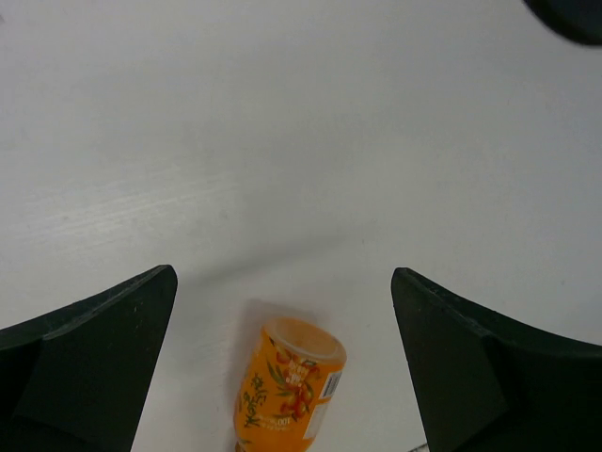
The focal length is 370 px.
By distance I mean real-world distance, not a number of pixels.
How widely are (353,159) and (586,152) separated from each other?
0.274 meters

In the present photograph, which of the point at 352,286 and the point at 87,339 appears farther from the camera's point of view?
the point at 352,286

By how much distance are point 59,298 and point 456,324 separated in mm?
264

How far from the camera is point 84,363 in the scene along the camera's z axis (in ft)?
0.291

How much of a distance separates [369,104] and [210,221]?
0.562 ft

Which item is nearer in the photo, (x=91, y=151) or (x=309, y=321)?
(x=91, y=151)

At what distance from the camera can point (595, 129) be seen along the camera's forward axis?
39.5 centimetres

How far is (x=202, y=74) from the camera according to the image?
0.935 ft

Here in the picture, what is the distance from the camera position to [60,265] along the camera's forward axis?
255 mm

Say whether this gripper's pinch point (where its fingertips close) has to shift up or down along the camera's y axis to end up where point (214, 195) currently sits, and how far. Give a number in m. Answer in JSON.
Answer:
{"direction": "up", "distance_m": 0.045}

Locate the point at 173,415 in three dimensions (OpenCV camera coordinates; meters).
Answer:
(-0.092, 0.137, 0.272)

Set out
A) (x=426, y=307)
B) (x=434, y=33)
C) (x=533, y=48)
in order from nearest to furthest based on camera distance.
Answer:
(x=426, y=307) → (x=434, y=33) → (x=533, y=48)

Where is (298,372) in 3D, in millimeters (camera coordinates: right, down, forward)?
(1, 86, 226)

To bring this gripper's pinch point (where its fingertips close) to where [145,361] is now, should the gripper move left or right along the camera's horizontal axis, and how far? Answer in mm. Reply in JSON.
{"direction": "left", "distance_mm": 46}

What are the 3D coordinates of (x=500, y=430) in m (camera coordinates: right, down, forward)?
(0.040, 0.039, 0.071)

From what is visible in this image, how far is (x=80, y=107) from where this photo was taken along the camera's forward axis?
0.261m

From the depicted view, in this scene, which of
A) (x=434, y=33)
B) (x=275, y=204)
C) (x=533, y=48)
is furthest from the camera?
(x=533, y=48)

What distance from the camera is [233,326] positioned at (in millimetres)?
285

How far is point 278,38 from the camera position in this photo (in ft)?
0.993

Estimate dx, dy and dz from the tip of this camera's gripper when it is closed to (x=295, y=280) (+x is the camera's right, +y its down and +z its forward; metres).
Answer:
(0.004, 0.022, 0.150)

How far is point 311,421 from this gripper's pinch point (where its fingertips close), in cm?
13.7

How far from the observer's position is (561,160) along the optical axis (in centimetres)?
38.1

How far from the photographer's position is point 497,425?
0.071 metres

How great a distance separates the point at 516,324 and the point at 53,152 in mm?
291

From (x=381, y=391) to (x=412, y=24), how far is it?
0.332 metres

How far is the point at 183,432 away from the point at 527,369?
0.908ft

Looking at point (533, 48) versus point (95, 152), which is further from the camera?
point (533, 48)
